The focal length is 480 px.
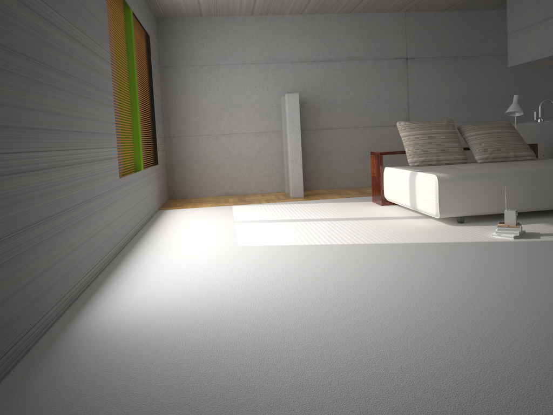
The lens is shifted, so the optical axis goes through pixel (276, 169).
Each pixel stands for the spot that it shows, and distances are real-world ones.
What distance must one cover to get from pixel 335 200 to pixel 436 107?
3184mm

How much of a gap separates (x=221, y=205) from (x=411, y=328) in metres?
5.10

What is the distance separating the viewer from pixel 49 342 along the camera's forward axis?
94.7 inches

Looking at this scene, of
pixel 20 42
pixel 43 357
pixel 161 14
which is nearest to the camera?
pixel 43 357

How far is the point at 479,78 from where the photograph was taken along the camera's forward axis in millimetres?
8939

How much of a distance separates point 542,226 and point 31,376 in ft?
14.5

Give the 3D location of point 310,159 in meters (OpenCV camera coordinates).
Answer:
(0.62, -0.17, 8.66)

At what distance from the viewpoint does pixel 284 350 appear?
218 centimetres

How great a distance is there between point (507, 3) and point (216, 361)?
8.02 meters

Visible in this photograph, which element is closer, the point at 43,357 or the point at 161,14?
the point at 43,357

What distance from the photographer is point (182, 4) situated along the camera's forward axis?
7.48m

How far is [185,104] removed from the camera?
835 cm

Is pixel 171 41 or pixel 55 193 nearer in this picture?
pixel 55 193

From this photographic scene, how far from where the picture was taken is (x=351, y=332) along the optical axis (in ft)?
7.70

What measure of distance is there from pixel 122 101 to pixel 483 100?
21.7 feet

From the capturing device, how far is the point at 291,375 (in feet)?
6.40

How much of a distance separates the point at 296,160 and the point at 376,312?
203 inches

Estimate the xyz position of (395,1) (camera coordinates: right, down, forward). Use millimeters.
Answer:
(1982, -2797, 7983)

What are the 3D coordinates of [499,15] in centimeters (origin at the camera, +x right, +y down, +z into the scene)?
(416, -286, 891)

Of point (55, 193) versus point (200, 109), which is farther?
point (200, 109)

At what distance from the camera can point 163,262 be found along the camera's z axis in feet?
12.8

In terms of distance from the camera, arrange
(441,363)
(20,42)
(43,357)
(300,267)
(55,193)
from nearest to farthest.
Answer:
(441,363), (43,357), (20,42), (55,193), (300,267)

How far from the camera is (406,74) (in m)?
8.77
